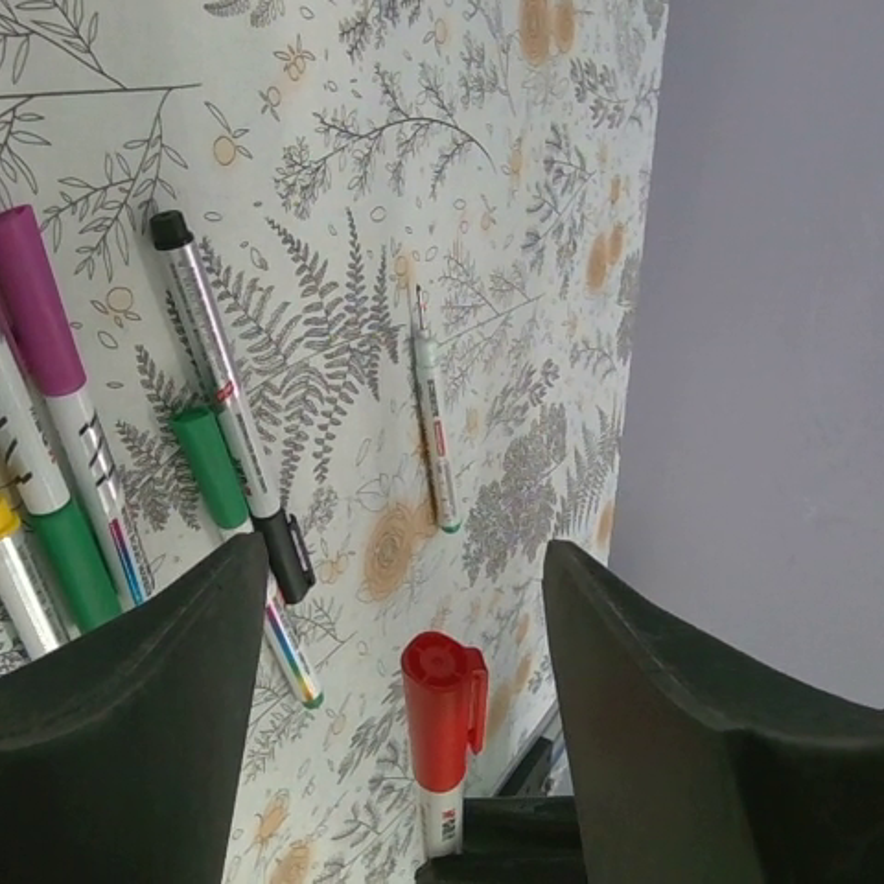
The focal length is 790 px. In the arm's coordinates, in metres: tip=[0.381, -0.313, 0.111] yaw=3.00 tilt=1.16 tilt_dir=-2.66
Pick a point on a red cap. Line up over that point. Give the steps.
Red cap: pixel (441, 663)
Going straight down, the gripper lands at: (74, 471)
Gap right in the picture ≈ -0.013 m (measured in the arm's xy plane; from this camera angle, the point appears right of the landing spot)
Gap up in the picture ≈ -0.012 m
Picture right, in the arm's axes = (cos(yaw), sin(yaw)) = (cos(3.00), sin(3.00)) = (-0.990, 0.141)
Picture up, in the arm's axes = (-sin(yaw), cos(yaw)) = (-0.141, -0.990)
Move = gap right × picture right + gap up × picture up = -0.013 × (-0.990, 0.141) + (-0.012) × (-0.141, -0.990) = (0.015, 0.010) m
New position = tip + move = (0.381, -0.313) + (0.015, 0.010) = (0.396, -0.303) m
Distance to move = √(0.015² + 0.010²) = 0.018 m
Already lined up (within 0.02 m)? 0.018 < 0.02, so yes
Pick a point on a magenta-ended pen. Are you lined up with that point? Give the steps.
Magenta-ended pen: pixel (6, 249)
Going straight down, the gripper lands at: (74, 471)
Gap right in the picture ≈ -0.011 m
Gap up in the picture ≈ 0.053 m
Picture right, in the arm's axes = (cos(yaw), sin(yaw)) = (cos(3.00), sin(3.00)) = (-0.990, 0.141)
Picture up, in the arm's axes = (-sin(yaw), cos(yaw)) = (-0.141, -0.990)
Move = gap right × picture right + gap up × picture up = -0.011 × (-0.990, 0.141) + 0.053 × (-0.141, -0.990) = (0.003, -0.054) m
New position = tip + move = (0.381, -0.313) + (0.003, -0.054) = (0.384, -0.367) m
Distance to move = √(0.003² + (-0.054)²) = 0.054 m
Lined up (within 0.02 m)? 0.054 ≥ 0.02, so no
